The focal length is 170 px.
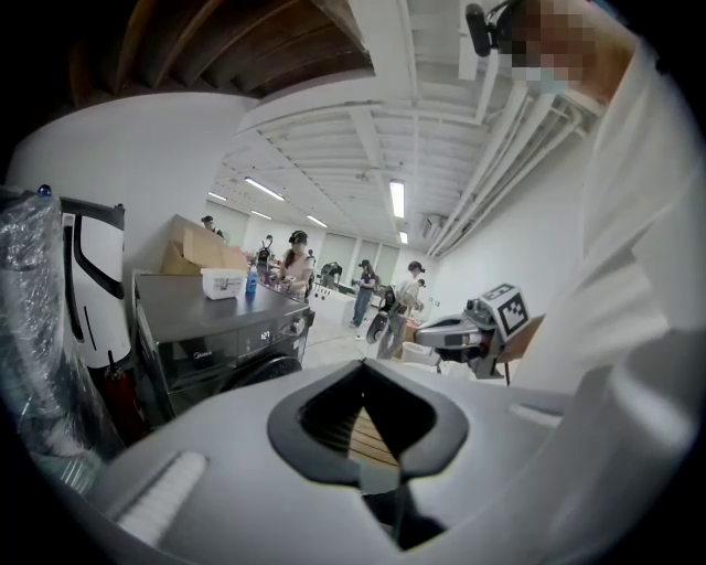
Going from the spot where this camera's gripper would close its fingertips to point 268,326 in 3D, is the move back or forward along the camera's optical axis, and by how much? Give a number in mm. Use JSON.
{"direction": "forward", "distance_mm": 380}

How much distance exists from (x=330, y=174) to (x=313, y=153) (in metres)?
0.617

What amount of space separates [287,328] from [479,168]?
195.8 centimetres

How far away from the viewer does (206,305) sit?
1.374 feet

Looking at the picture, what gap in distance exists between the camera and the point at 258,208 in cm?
455.4

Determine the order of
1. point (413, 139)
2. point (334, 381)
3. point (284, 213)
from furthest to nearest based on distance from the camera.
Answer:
1. point (284, 213)
2. point (413, 139)
3. point (334, 381)

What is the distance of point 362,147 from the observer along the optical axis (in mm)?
1877

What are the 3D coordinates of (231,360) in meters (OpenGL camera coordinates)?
(-0.341, -0.221, -0.363)

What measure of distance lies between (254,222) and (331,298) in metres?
3.774

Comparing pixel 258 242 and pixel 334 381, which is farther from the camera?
pixel 258 242

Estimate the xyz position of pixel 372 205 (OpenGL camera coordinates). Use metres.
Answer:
(0.392, 1.771, -3.770)

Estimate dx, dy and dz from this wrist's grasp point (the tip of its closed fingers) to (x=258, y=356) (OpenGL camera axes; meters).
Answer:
(-0.321, -0.197, -0.351)

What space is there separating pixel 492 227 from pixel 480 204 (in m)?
0.364

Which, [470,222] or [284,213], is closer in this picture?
[470,222]

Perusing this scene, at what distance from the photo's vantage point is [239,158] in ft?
8.168

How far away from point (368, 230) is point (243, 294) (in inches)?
172.50

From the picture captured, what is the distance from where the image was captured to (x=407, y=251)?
15.969 ft

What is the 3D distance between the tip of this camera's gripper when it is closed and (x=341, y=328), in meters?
3.590

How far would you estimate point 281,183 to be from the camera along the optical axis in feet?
11.558

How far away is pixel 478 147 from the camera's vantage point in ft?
3.939

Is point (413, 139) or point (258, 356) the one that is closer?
point (258, 356)

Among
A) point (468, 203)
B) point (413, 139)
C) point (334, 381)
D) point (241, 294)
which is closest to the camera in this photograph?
point (334, 381)

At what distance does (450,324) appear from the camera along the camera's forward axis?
10.14 inches

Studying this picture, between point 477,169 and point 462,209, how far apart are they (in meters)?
1.150

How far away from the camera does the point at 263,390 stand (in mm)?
63

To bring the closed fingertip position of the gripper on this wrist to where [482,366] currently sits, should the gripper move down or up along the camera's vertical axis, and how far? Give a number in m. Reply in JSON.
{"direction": "down", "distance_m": 0.092}

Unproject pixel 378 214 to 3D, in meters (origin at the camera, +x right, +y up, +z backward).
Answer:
(0.606, 1.715, -4.181)
